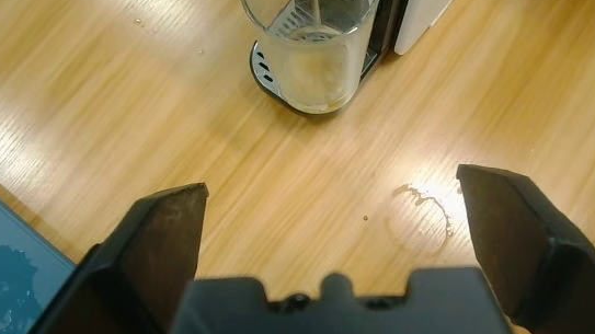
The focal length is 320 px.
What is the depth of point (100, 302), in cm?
7.2
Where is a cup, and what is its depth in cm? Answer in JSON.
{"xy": [313, 25], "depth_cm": 24.7}
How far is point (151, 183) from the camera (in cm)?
25.7
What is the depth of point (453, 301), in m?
0.053
